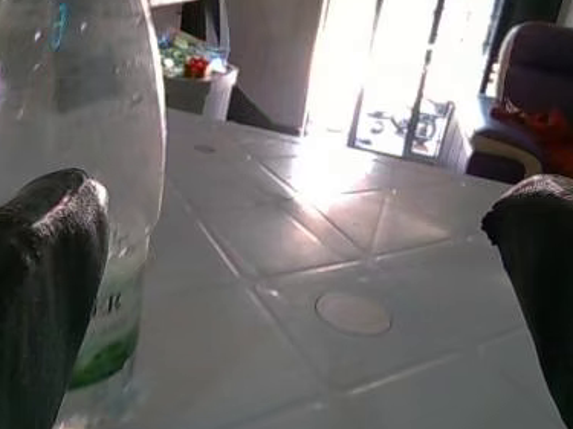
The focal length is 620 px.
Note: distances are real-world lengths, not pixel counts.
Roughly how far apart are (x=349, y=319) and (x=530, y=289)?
11.76 inches

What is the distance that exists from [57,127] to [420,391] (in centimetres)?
23.6

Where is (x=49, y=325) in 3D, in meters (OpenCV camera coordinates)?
(-0.030, 0.014, 0.077)

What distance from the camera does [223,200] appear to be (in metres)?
0.530

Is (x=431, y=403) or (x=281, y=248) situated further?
(x=281, y=248)

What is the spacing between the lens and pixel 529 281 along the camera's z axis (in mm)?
95

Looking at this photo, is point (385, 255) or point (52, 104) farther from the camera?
point (385, 255)

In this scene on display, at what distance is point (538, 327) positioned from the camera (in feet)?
0.305

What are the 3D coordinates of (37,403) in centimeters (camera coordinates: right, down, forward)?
(-3.0, 2.3, 7.5)

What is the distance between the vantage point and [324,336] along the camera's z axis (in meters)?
0.365

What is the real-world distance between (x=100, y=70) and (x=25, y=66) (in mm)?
22

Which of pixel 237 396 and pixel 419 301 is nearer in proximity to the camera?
pixel 237 396

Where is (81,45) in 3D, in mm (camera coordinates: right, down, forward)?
(-61, -51, 179)

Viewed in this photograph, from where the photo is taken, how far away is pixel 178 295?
0.378m

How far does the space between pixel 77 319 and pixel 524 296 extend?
0.067 metres

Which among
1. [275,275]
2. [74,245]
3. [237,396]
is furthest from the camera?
[275,275]

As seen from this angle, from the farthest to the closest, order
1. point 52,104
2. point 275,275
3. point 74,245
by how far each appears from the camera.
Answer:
point 275,275, point 52,104, point 74,245

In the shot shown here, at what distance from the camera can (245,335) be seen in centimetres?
35.2

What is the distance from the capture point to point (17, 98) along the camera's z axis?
0.593 ft

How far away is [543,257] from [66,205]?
0.068m

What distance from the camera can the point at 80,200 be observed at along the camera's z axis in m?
0.091

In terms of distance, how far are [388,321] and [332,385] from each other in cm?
8.3

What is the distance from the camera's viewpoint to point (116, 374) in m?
0.222
